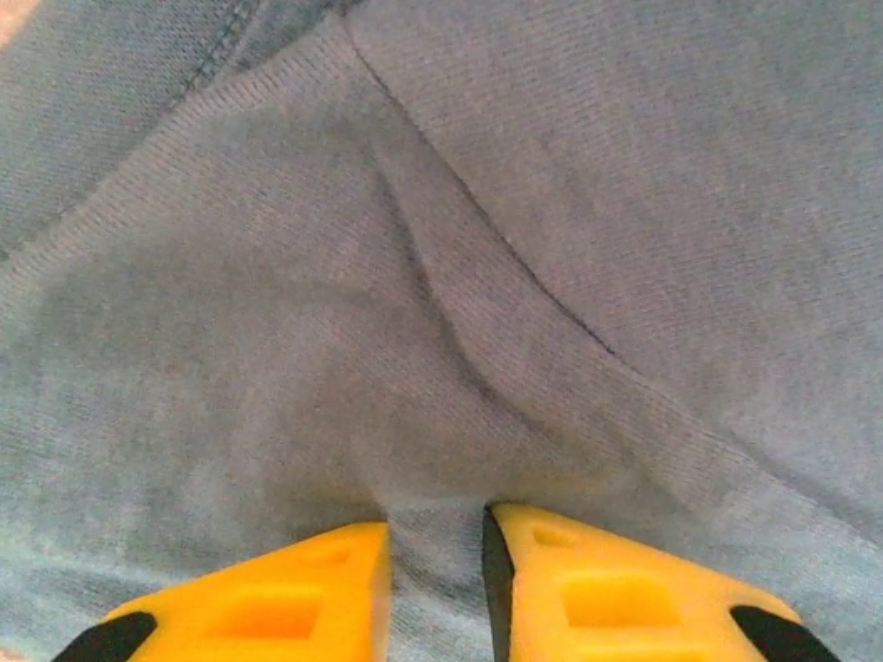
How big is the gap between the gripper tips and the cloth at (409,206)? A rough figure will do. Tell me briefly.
The distance separating the cloth at (409,206) from the fingertips is 5 cm.
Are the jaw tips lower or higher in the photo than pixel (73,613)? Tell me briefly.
The jaw tips are higher in the photo.
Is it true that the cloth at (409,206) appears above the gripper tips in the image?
Yes.
